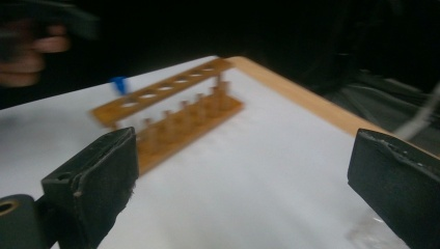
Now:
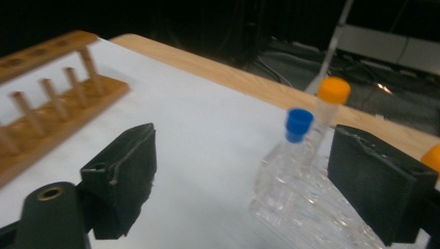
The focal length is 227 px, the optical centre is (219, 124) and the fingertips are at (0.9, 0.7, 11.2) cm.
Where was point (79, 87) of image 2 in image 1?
[215, 102]
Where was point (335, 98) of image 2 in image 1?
out of view
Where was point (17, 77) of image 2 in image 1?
[183, 89]
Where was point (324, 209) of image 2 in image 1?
out of view
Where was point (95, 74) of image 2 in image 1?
[224, 93]
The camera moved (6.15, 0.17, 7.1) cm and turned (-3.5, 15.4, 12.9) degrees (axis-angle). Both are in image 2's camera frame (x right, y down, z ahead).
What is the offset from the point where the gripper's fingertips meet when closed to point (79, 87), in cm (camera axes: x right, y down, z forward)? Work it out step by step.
Same point in image 1: (215, 102)
Lens distortion: small
Corrected for the turn = (215, 102) rotated by (3.5, -15.4, -12.9) degrees = (146, 95)
Disparity in x = 146 - 79 = 67 px
Pixels from centre = 146 - 219 = -73 px
Depth = (focal length · move right - pixels from centre · move ahead) / disparity = (227 · 6.15 - (-73) · 7.1) / 67 = (1396.05 - (-518.3)) / 67 = 1914.35 / 67 = 28.6 cm
Right of the camera ≈ -17.8 cm
Down from the camera ≈ -4.7 cm
From the fingertips = (right, down, depth) - fingertips = (-17.8, -4.7, 28.6) - (0.9, 0.7, 11.2) = (-18.7, -5.4, 17.4) cm
Is that point where the fingertips would close? no
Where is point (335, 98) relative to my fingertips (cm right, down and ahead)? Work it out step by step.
Same point in image 1: out of view, so can't triangulate
Depth by eye ≈ 16.2 cm
Right of the camera = (x - centre x) · depth / focal length = (335 - 219) · 16.2 / 227 = 8.3 cm
Down from the camera = (y - centre y) · depth / focal length = (98 - 124) · 16.2 / 227 = -1.9 cm
From the fingertips = (right, down, depth) - fingertips = (8.3, -1.9, 16.2) - (0.9, 0.7, 11.2) = (7.4, -2.6, 5.0) cm
Is that point where the fingertips would close? no
